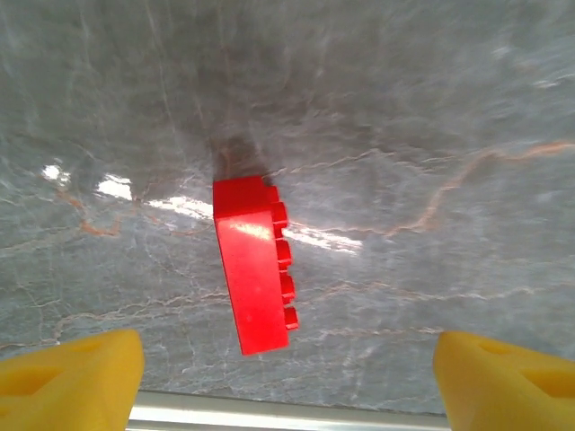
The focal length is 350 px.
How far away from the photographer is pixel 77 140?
0.406 feet

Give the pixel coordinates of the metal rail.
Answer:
(270,417)

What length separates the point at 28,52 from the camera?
0.110 m

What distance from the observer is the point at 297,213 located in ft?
0.500

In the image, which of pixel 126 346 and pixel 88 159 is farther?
pixel 88 159

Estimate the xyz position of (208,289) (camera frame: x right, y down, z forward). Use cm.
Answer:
(-3.4, 3.3, 16.1)

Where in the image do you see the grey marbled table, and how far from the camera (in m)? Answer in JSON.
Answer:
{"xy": [404, 108], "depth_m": 0.141}

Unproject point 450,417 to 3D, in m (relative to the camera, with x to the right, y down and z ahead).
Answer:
(0.042, 0.050, 0.087)

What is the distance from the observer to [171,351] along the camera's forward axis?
17.3 cm

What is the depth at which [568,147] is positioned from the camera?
16.4 centimetres

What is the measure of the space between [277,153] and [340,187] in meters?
0.032

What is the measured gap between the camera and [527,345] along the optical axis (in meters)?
0.224

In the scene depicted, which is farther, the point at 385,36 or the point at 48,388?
the point at 385,36

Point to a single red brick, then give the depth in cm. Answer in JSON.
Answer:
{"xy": [253, 264], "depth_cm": 12.2}

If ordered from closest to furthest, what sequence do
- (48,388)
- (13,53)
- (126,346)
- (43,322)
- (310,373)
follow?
(48,388) < (126,346) < (13,53) < (43,322) < (310,373)

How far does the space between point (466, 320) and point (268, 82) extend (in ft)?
0.567

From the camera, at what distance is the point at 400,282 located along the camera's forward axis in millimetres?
180

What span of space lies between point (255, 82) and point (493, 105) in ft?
0.331

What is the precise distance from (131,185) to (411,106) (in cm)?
11.4

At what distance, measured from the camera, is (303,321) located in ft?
0.590
